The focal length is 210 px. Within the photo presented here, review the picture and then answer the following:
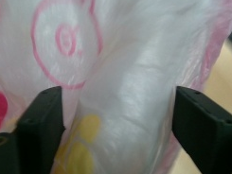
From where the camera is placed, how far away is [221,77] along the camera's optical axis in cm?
40.5

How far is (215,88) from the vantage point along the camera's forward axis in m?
0.398

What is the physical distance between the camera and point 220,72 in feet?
1.334

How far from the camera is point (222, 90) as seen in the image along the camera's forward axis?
0.401m

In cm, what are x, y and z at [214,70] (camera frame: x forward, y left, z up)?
(40.4, -18.5, 3.1)

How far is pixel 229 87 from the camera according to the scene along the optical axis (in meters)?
0.406

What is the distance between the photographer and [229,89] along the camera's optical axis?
15.94 inches

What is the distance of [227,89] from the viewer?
1.325ft

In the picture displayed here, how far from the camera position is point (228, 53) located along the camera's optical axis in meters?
0.418

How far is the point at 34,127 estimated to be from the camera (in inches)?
2.54
